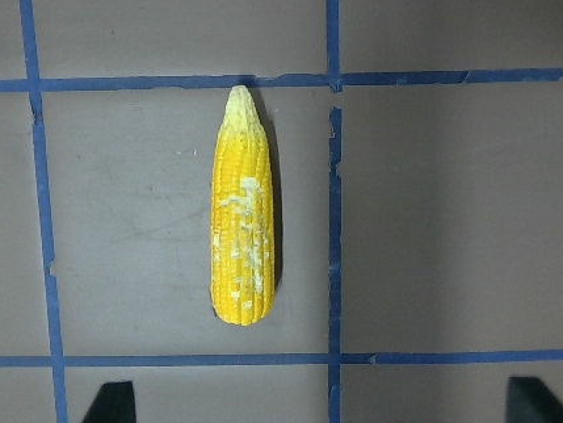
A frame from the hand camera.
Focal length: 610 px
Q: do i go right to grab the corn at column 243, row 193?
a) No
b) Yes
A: a) No
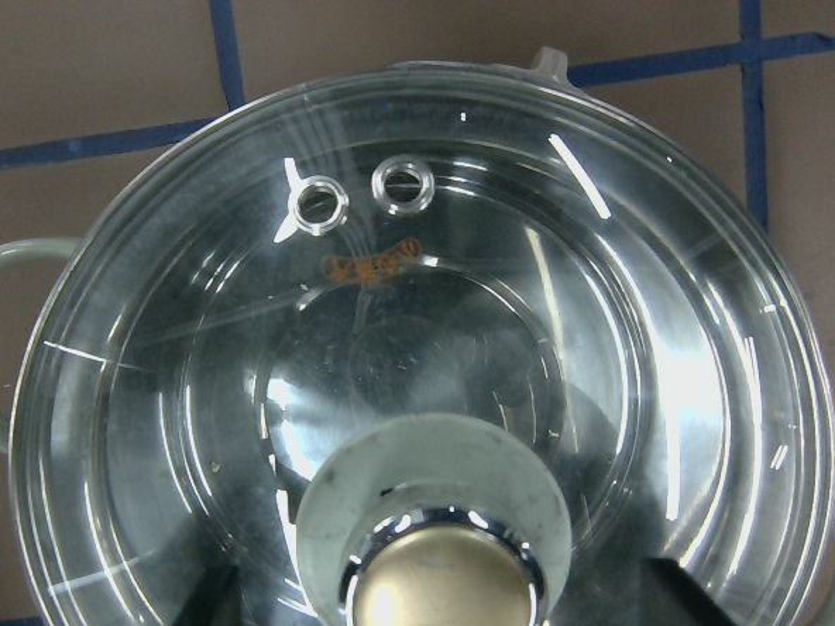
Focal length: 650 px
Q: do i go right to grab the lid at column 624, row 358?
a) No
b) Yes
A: b) Yes
